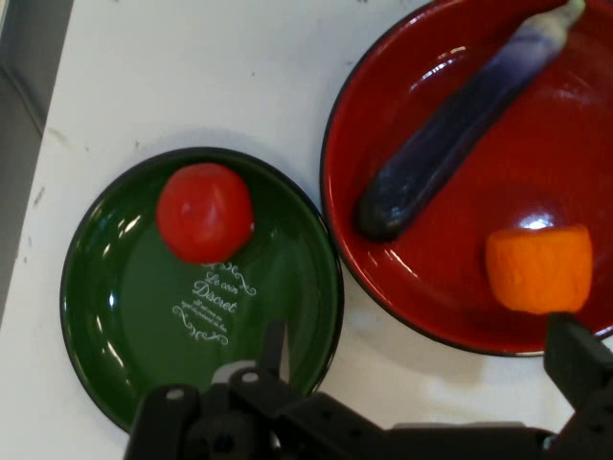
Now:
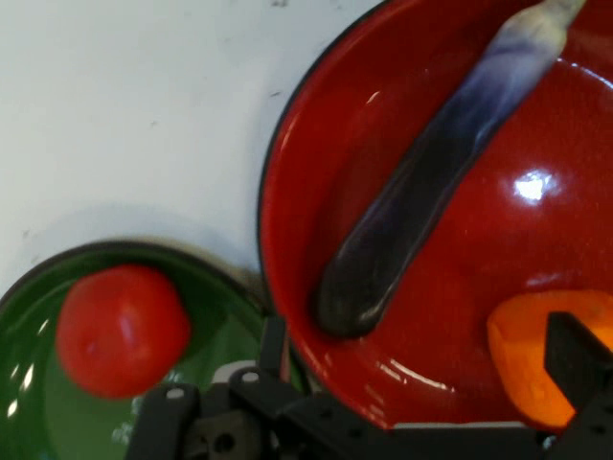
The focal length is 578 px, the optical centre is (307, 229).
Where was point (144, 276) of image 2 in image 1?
[232, 174]
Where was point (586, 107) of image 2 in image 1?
[579, 96]
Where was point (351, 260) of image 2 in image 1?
[390, 176]
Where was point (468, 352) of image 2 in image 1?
[469, 271]
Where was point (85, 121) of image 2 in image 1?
[203, 69]
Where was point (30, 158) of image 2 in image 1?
[155, 92]
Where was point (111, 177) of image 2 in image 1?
[214, 112]
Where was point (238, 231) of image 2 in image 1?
[303, 162]
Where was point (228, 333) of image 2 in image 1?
[283, 237]
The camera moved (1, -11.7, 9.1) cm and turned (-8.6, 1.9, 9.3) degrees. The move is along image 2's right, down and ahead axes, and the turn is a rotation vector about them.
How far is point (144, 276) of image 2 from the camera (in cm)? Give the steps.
Same point in image 1: (232, 174)
Lens distortion: small
Without the rotation = (232, 174) rotated by (8.6, -1.9, -9.3) degrees = (195, 99)
Parallax in y = 99 - 276 = -177 px
Pixels from centre = 99 - 229 = -130 px
Depth = (focal length * move down - pixels from centre * move ahead) / parallax = (578 * (-11.7) - (-130) * 9.1) / (-177) = (-6762.6 - (-1183)) / (-177) = -5579.6 / (-177) = 31.5 cm
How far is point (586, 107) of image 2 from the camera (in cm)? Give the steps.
Same point in image 1: (579, 96)
Lens distortion: small
Without the rotation = (579, 96) rotated by (8.6, -1.9, -9.3) degrees = (537, -40)
Parallax in y = -40 - 107 = -147 px
Pixels from centre = -40 - 229 = -269 px
Depth = (focal length * move down - pixels from centre * move ahead) / parallax = (578 * (-11.7) - (-269) * 9.1) / (-147) = (-6762.6 - (-2447.9)) / (-147) = -4314.7 / (-147) = 29.4 cm
